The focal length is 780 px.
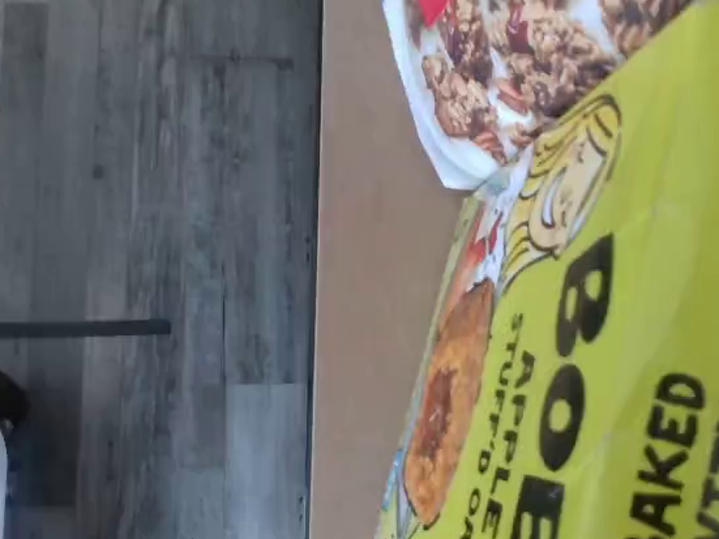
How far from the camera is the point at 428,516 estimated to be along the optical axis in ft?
0.649

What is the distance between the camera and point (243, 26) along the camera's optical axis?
104.0 centimetres

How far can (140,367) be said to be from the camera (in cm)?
95.9

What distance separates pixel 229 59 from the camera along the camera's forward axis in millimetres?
1032

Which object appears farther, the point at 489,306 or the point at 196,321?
the point at 196,321

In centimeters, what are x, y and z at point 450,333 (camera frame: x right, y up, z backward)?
(2.7, -1.9, -22.9)

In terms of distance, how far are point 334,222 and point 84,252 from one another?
773 millimetres

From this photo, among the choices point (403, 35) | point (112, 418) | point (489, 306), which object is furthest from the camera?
point (112, 418)

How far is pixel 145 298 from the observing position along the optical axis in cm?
97.3

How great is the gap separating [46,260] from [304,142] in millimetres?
351

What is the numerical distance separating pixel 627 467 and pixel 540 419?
30 mm

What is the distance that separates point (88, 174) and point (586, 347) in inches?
37.24

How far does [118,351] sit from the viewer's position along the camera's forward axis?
960 mm

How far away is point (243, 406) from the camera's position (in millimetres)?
960

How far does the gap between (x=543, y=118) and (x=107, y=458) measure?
2.771ft

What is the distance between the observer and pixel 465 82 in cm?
23.7

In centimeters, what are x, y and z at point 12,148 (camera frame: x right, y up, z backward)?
(-43.2, 15.1, -99.3)

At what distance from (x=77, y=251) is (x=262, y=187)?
0.240 meters

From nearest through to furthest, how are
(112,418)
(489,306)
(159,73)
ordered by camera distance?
(489,306)
(112,418)
(159,73)

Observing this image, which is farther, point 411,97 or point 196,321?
point 196,321

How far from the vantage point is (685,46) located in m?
0.138

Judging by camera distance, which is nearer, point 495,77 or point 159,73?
point 495,77

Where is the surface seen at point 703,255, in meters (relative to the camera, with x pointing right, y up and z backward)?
(0.055, 0.002, -0.125)
